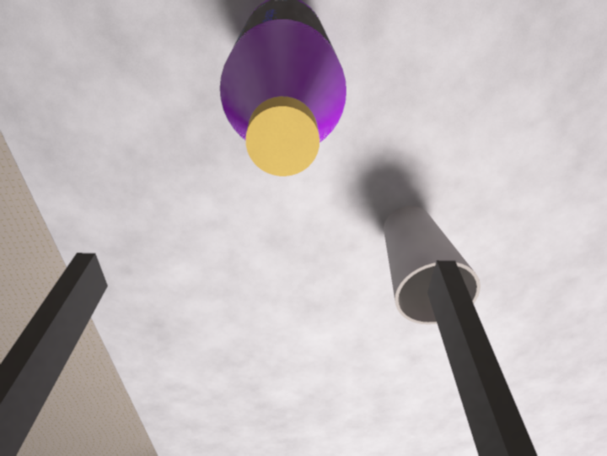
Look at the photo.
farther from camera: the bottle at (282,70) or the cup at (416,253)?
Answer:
the cup
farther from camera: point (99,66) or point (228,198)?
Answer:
point (228,198)
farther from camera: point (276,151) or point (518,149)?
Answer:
point (518,149)
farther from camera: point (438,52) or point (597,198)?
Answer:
point (597,198)
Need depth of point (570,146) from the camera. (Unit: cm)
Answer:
40.9 centimeters
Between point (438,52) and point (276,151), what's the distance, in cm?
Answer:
25.7 centimeters
